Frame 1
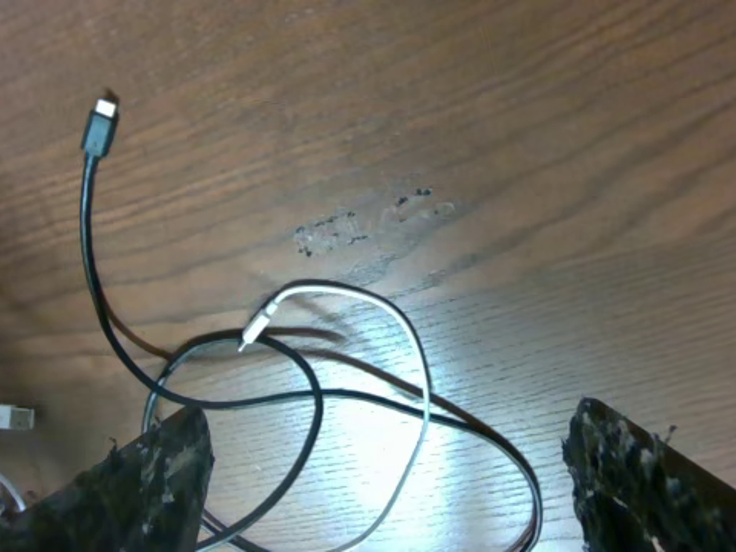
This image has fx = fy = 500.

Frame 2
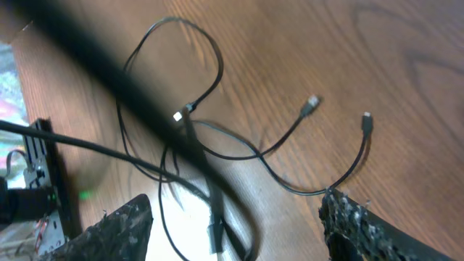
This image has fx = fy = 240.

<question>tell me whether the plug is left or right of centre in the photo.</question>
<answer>Right</answer>
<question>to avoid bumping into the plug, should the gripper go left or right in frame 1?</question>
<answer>Right</answer>
